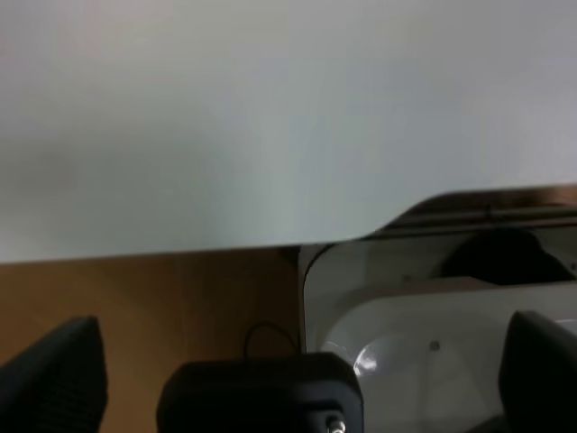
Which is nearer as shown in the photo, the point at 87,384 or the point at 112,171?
the point at 87,384

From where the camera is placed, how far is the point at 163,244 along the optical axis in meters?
0.282

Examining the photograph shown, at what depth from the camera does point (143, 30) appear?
0.258 metres

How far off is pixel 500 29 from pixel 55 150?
0.746ft

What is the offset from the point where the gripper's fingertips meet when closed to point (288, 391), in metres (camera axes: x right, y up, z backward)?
(-0.006, -0.058, -0.160)

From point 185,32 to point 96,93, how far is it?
0.168ft

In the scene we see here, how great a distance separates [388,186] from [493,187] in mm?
58

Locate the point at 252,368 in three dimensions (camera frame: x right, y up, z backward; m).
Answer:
(-0.022, -0.079, -0.292)

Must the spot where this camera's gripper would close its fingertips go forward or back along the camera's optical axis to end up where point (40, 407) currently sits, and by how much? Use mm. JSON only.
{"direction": "back", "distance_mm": 29}

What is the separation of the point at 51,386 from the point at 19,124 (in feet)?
0.654

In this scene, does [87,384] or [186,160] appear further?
[186,160]

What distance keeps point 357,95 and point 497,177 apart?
0.089 meters

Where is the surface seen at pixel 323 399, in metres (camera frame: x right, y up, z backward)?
(0.015, -0.093, -0.285)

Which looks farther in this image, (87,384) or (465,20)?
(465,20)

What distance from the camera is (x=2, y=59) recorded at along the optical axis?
25.4 centimetres

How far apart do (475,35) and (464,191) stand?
79 mm

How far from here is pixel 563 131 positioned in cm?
29.4

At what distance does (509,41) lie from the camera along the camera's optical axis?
0.279 metres

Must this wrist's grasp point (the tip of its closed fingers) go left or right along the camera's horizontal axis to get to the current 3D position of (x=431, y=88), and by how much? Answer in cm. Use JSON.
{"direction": "right", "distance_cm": 6.7}

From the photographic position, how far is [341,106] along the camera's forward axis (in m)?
0.277

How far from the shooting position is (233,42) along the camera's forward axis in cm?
26.4

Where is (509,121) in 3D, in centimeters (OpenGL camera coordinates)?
(11.3, 5.2, -28.9)

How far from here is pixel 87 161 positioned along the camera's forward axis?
268mm

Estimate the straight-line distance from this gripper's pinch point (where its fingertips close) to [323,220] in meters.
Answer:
0.168

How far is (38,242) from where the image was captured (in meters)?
0.274
